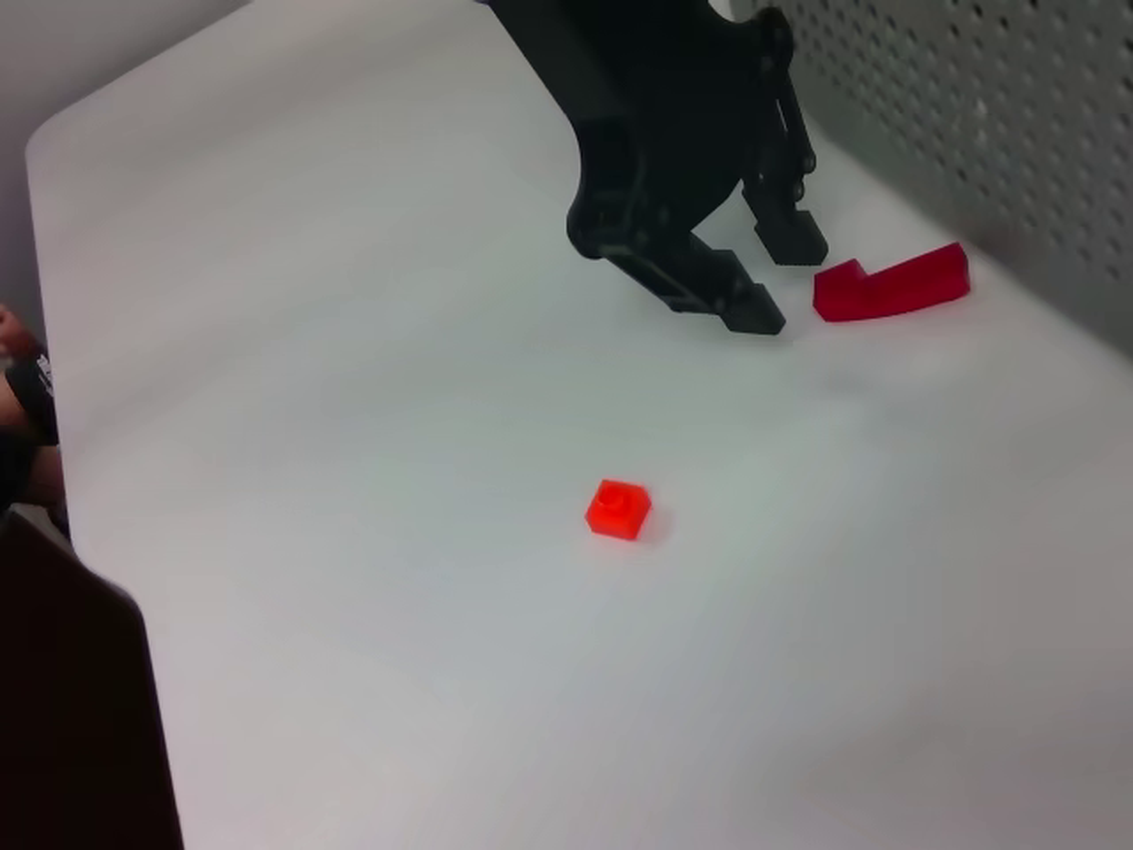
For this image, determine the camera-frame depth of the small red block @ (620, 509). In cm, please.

About 34.3 cm.

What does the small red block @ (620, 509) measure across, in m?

Around 0.018 m, I'd say.

